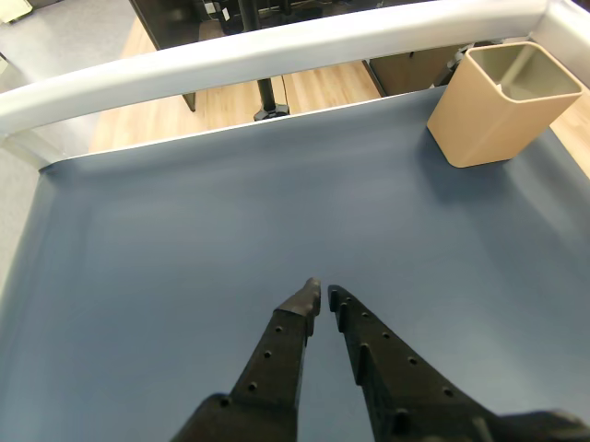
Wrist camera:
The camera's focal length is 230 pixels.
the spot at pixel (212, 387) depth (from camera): 26.3cm.
